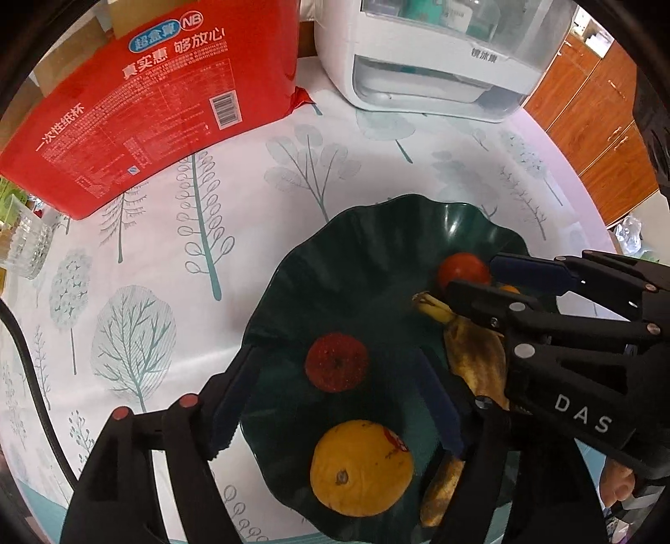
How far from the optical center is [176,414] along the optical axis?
0.065 metres

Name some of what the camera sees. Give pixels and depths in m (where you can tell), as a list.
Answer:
- small dark-red speckled fruit [336,362]: 0.124 m
- large orange [361,468]: 0.091 m
- clear glass [27,247]
- white appliance [440,55]
- tomato [463,271]: 0.146 m
- browned banana [475,356]: 0.122 m

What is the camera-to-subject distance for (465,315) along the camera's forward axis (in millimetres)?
118

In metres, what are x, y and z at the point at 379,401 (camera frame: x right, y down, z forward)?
(0.027, 0.070, 0.140)

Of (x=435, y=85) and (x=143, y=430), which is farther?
(x=435, y=85)

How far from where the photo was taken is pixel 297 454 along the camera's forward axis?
0.119 meters

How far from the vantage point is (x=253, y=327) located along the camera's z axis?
0.130 m

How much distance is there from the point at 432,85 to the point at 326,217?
7.57 inches

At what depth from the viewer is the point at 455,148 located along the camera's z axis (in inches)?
8.53

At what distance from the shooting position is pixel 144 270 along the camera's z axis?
0.528 ft

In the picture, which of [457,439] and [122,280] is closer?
[457,439]

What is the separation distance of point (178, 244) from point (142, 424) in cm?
14.2

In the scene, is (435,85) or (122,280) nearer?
(122,280)

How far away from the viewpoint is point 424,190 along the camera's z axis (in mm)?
195

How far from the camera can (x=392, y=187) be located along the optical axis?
0.193 metres

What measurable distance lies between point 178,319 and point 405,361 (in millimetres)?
153

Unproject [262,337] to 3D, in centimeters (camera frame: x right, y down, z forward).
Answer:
(-3.8, 2.9, 13.1)

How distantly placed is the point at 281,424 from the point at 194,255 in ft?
0.423
